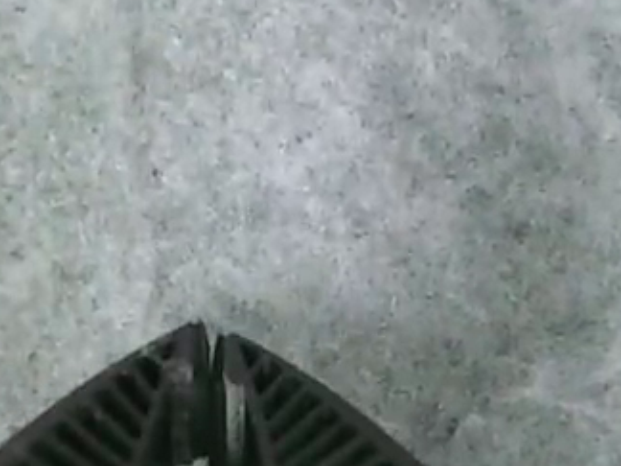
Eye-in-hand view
How far is pixel (403,69) from me, looking through this camera (millimetres)? Return JSON. Answer: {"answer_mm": 167}
Which one's further back, pixel (94,27) or pixel (572,6)? Return JSON. Answer: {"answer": "pixel (572,6)"}
What's the range from the camera to pixel (428,399) (millimetres)? Return JSON. Answer: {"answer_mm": 160}
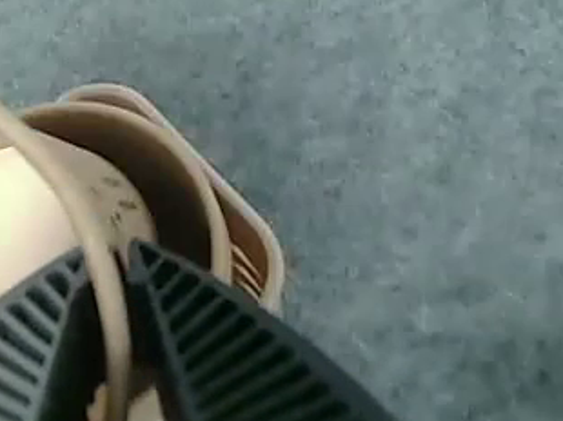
How far is pixel (444,416) from me, looking through this camera (millimetres)? Return JSON. Answer: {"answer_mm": 314}
What's the range from the camera to pixel (562,198) (millimetres)? Return JSON. Answer: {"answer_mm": 333}
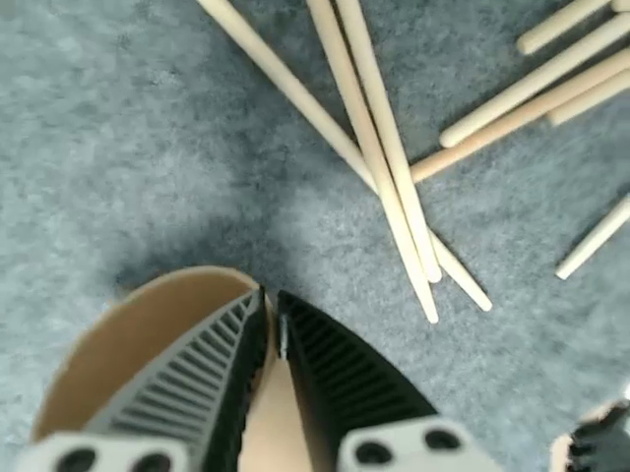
How far is pixel (575,29) from me, looking through this camera (millimetres)? Return JSON. Answer: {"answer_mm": 142}
What's the range from the camera to pixel (331,94) (millimetres)? Return JSON. Answer: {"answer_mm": 149}
